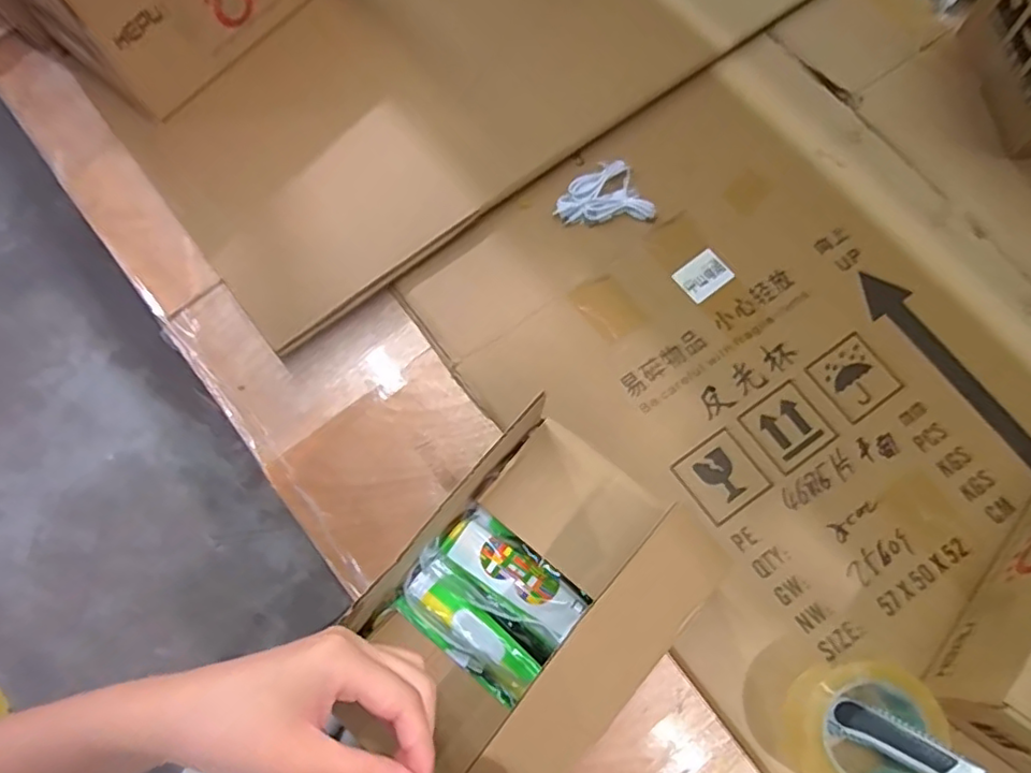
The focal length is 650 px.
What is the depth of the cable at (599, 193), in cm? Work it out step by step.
Endpoints: (553, 214), (655, 207)
Actual span ≈ 10.2 cm
Apparent span = √((655 − 553)² + (214 − 207)²) = 102 px
Depth = focal length × actual span ÷ apparent span = 650 × 10.2 ÷ 102 = 65.0 cm
